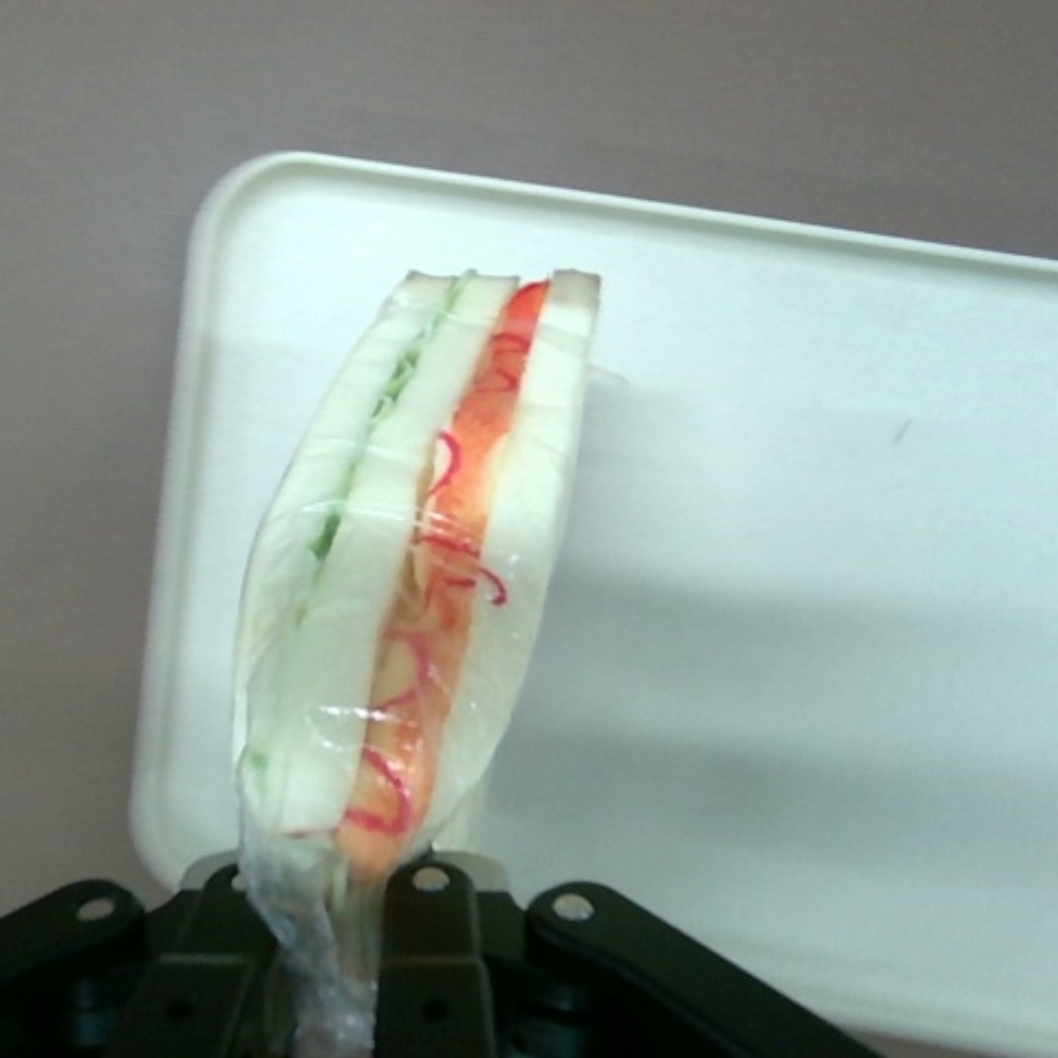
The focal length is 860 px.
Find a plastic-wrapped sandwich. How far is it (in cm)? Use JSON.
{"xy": [406, 549], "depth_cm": 13.0}
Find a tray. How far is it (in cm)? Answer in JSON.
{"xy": [823, 717], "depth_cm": 30.1}
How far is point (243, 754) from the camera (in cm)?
12.2
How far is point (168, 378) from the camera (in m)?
0.302
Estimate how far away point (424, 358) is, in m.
0.150
